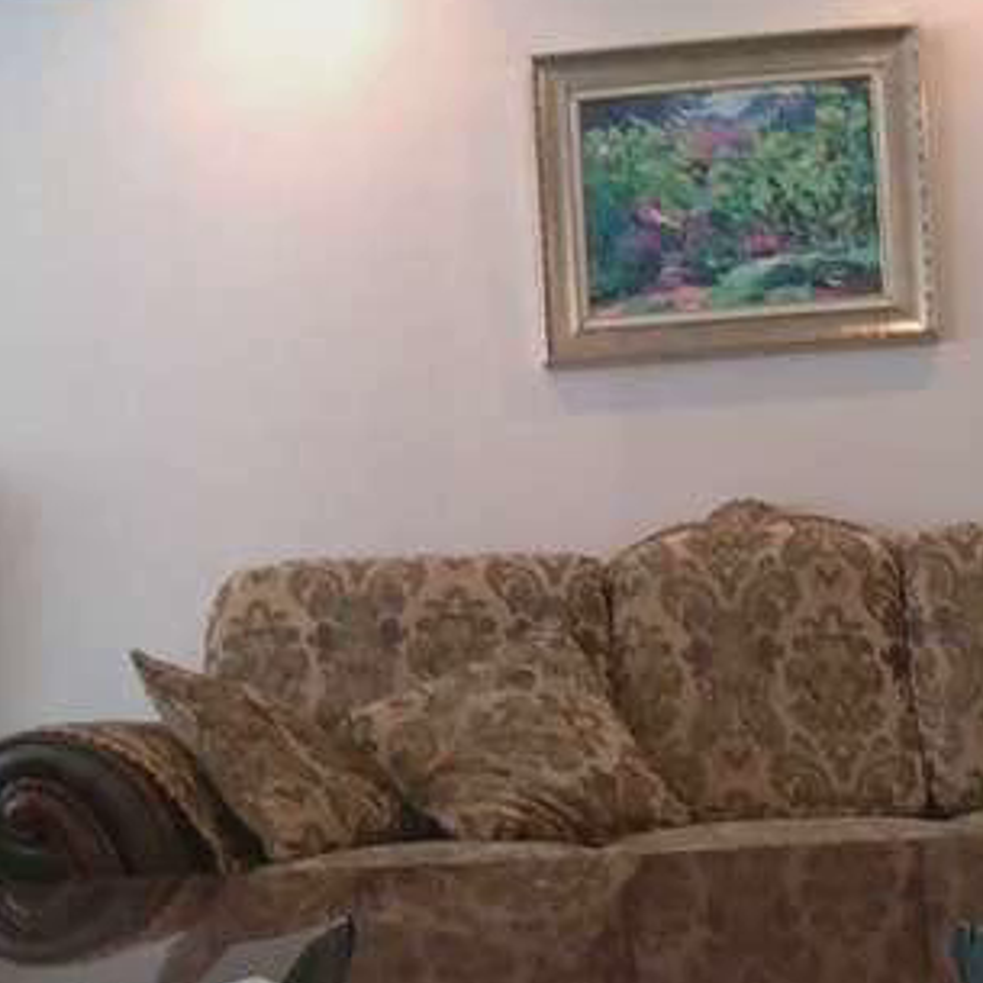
Prompt: How far off is the sofa at column 771, row 681 from whoever took this picture?
Response: 209cm

Prompt: Measured side to side, is the framed painting at column 729, row 188 larger than 50cm? (yes/no)
Response: yes

Prompt: What distance separates the framed painting at column 729, row 188 from the camera?
Response: 242cm

